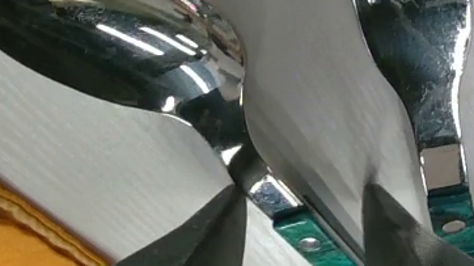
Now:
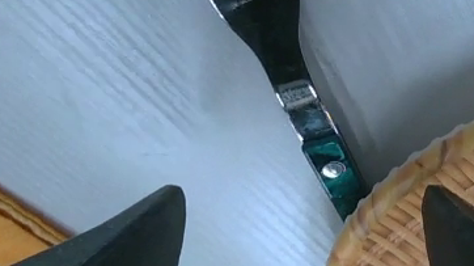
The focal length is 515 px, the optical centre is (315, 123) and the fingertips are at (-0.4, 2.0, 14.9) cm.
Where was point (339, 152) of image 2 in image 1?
[469, 212]
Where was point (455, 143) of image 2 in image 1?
out of view
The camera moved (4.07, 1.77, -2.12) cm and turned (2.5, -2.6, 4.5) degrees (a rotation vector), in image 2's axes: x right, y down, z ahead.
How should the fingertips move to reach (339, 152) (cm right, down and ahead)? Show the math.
Same point in image 1: (469, 212)
Lens distortion: small
Corrected for the turn = (469, 212) rotated by (-2.5, 2.6, -4.5) degrees = (504, 223)
Shift in x = 504 - 339 = 165 px
Pixels from centre = 504 - 315 = 189 px
Depth = (focal length * move right - pixels from centre * move ahead) / shift = (515 * 4.07 - 189 * (-2.12)) / 165 = (2096.05 - (-400.68)) / 165 = 2496.73 / 165 = 15.1 cm
Right of the camera = (x - centre x) * depth / focal length = (339 - 315) * 15.1 / 515 = 0.7 cm
Down from the camera = (y - centre y) * depth / focal length = (152 - 123) * 15.1 / 515 = 0.9 cm
Offset = (right, down, depth) - fingertips = (0.7, 0.9, 15.1) - (-0.4, 2.0, 14.9) = (1.1, -1.1, 0.2) cm
Would closing now pinch that exact spot? maybe
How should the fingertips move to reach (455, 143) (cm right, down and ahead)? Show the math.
Same point in image 1: out of view, so can't triangulate
Estimated depth ≈ 13.8 cm
Right of the camera = (x - centre x) * depth / focal length = (455 - 315) * 13.8 / 515 = 3.8 cm
Down from the camera = (y - centre y) * depth / focal length = (143 - 123) * 13.8 / 515 = 0.5 cm
Offset = (right, down, depth) - fingertips = (3.8, 0.5, 13.8) - (-0.4, 2.0, 14.9) = (4.2, -1.5, -1.1) cm
Would closing now pinch that exact spot? no
